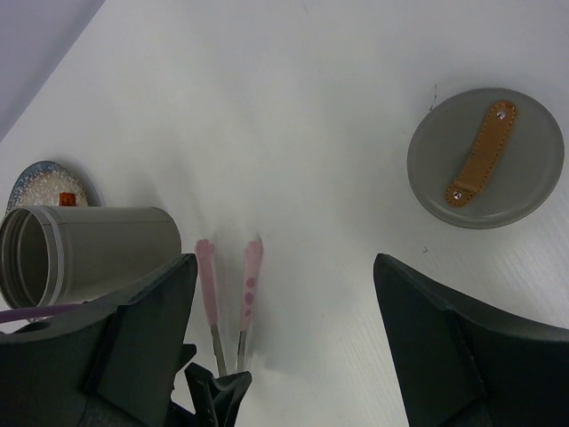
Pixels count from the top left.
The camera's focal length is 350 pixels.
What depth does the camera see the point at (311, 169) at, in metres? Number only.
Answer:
0.352
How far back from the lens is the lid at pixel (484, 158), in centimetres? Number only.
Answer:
25.3
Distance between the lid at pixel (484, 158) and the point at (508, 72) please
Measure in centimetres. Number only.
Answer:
7.8
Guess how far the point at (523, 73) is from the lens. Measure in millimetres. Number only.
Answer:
265
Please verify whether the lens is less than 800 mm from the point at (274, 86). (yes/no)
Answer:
yes
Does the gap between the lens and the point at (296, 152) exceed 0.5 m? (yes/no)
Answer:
no
